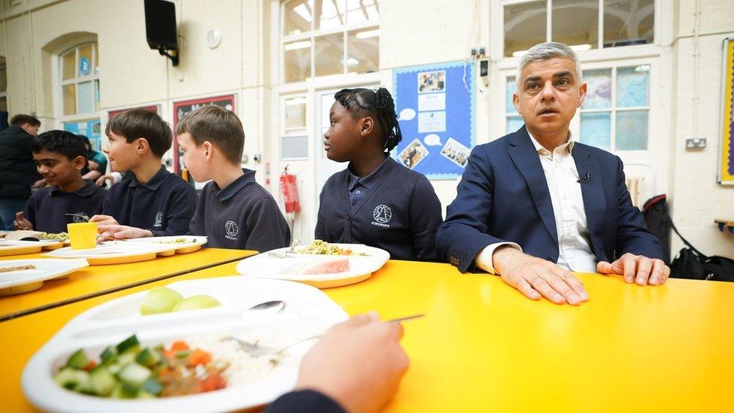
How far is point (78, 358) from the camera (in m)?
0.39
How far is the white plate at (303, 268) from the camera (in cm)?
91.8
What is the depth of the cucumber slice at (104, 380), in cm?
33.7
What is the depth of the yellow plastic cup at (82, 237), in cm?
125.3
